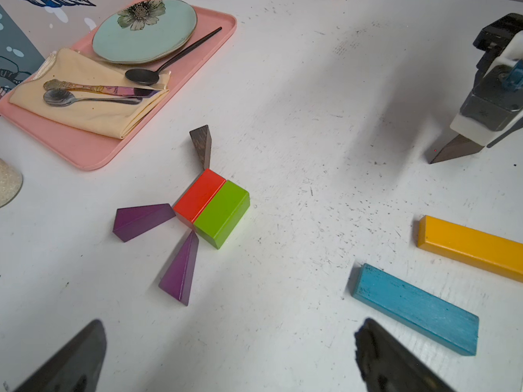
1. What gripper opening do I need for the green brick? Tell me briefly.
I'd estimate 3.6 centimeters.
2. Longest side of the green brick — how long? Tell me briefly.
Roughly 6.3 centimeters at its longest.
